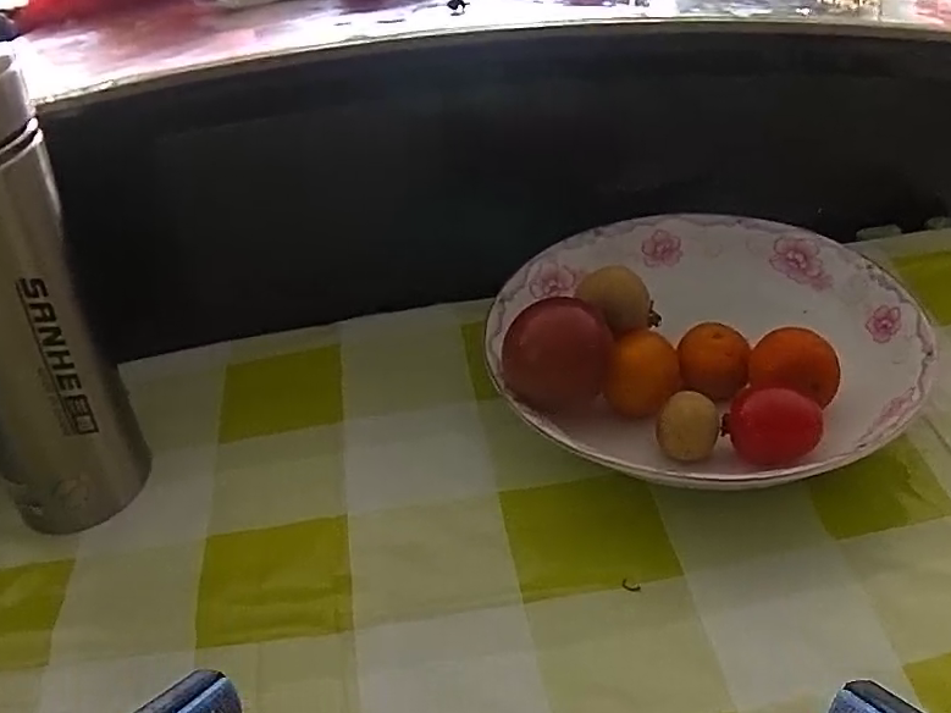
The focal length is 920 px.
Q: Point to a white flowered plate. (Use "n/a" if it's out of view.)
A: (x=849, y=287)
Q: In this image, is the red tomato at pixel (x=774, y=424) narrower than 0.8 inches? Return a boolean. (Use "n/a" if it's out of view.)
A: False
